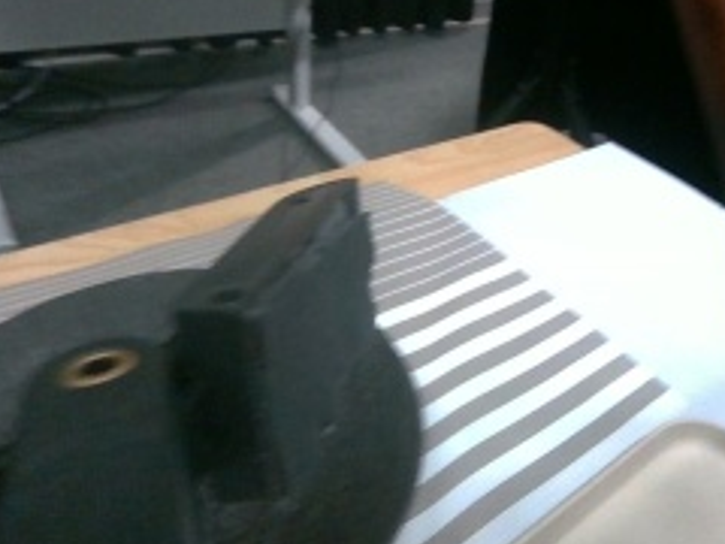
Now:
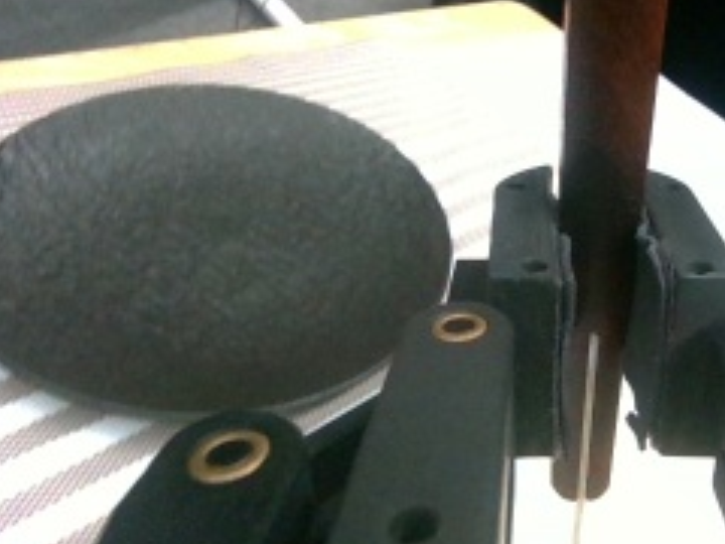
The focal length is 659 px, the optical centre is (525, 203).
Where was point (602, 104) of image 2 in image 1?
moved
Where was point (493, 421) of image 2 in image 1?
on the gripper
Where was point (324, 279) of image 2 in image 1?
[275, 496]
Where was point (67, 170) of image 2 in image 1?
[3, 389]
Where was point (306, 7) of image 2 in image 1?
[359, 133]
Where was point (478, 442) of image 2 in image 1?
on the gripper
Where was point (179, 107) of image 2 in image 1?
[140, 297]
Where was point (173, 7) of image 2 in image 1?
[235, 147]
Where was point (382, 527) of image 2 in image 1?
on the gripper
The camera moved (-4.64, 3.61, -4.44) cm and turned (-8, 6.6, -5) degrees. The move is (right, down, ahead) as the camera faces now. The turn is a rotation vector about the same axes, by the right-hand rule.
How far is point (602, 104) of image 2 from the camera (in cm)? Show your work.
Match in image 1: it moved, so can't triangulate
Depth by eye ≈ 8.4 cm
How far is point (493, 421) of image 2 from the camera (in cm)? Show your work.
Match in image 1: it moves with the camera, so can't triangulate
Depth by eye ≈ 5.9 cm
